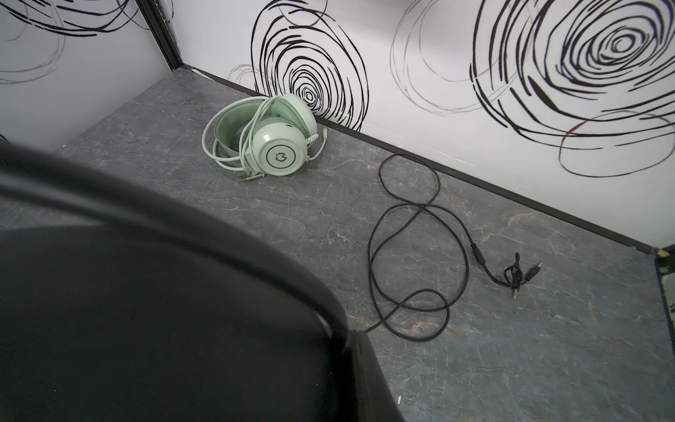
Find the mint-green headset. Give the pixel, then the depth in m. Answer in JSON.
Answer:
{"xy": [278, 150], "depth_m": 0.411}

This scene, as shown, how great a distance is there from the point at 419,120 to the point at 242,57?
46.0cm

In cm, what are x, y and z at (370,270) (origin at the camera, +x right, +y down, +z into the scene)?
(6.6, 9.0, 38.0)

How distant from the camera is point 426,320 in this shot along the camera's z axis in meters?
0.347

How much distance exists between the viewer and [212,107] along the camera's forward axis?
1.883ft

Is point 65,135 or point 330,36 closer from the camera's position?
point 330,36

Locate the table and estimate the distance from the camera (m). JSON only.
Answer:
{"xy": [512, 347], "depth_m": 0.332}

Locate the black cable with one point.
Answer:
[479, 255]

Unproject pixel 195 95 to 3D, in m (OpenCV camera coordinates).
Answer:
(-0.339, -0.271, 0.595)

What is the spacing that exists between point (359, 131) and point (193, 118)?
0.393 m

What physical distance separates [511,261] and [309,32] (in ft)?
1.794

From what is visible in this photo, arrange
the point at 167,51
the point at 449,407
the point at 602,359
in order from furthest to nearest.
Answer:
the point at 167,51, the point at 602,359, the point at 449,407

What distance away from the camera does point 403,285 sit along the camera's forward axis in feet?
1.219

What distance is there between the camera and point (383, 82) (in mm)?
471

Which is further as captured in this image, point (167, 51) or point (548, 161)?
point (167, 51)

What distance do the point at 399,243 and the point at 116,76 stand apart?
770 mm

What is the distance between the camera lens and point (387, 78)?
18.16 inches

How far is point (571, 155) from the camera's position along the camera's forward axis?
399 millimetres

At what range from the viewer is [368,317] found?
13.65 inches

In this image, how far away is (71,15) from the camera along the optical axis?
0.488m
